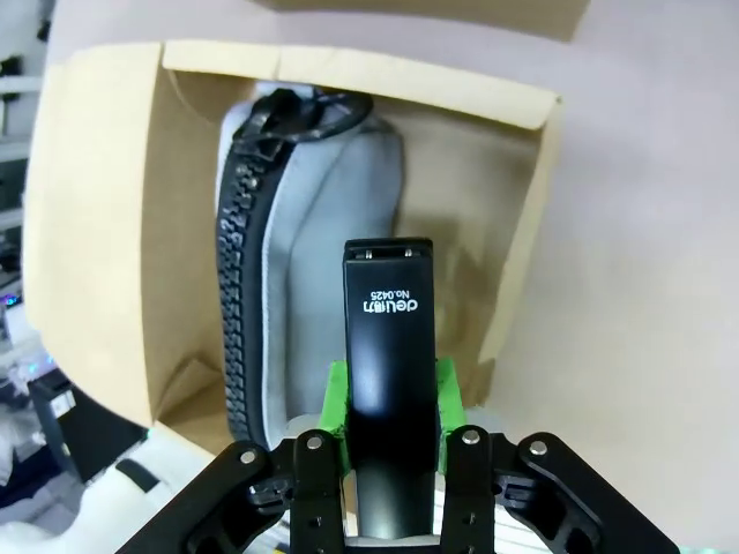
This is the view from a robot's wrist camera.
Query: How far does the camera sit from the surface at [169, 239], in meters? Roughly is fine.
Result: around 0.22 m
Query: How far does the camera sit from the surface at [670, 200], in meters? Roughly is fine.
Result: around 0.19 m
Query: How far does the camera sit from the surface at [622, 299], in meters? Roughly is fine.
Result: around 0.21 m
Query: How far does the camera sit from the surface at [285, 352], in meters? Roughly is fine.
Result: around 0.20 m
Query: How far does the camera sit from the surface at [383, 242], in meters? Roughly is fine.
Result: around 0.13 m
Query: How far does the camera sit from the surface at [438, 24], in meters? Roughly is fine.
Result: around 0.20 m
